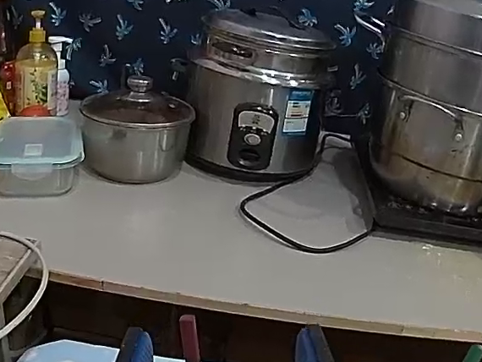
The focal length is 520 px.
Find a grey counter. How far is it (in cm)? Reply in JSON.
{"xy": [303, 284], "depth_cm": 63.4}
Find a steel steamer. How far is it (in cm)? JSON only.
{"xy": [462, 104], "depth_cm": 68.0}
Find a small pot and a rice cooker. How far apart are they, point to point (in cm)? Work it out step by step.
Small pot: pixel (137, 134), depth ≈ 78.5 cm
Rice cooker: pixel (260, 108), depth ≈ 80.4 cm
Gap in the image plane ≈ 19.3 cm
Depth gap = 80.4 - 78.5 = 1.9 cm
Distance = √(gap in the image plane² + depth gap²) = √(19.3² + 1.9²) = 19.4 cm
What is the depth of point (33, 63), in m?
0.91
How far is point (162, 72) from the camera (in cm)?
111.6
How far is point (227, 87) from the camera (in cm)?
80.6
